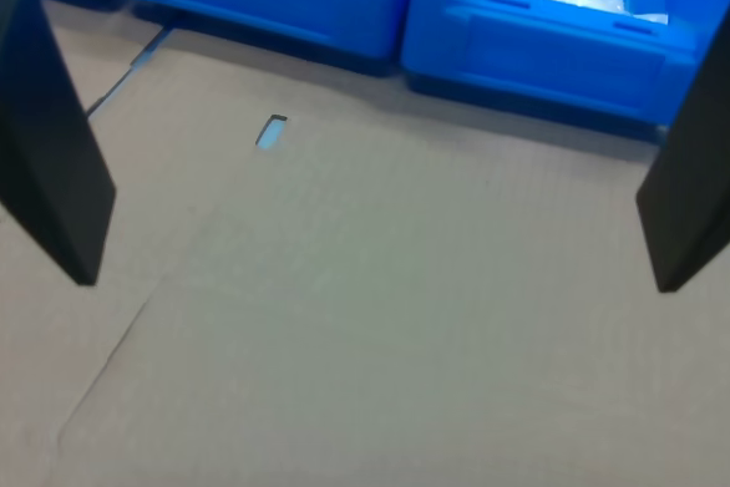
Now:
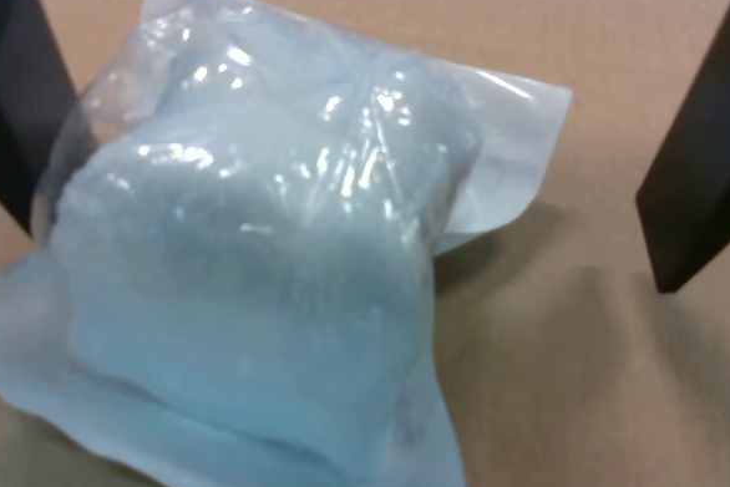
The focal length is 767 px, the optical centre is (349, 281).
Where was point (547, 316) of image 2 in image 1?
out of view
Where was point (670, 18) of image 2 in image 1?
out of view
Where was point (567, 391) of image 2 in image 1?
out of view
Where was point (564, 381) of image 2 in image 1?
out of view
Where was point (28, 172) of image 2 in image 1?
out of view
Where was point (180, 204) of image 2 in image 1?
out of view
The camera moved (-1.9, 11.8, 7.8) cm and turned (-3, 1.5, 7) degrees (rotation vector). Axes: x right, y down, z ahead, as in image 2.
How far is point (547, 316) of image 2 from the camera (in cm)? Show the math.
Same point in image 1: out of view, so can't triangulate
Depth by eye: about 12.0 cm
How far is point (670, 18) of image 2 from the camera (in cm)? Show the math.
Same point in image 1: out of view, so can't triangulate
Depth by eye: about 17.7 cm
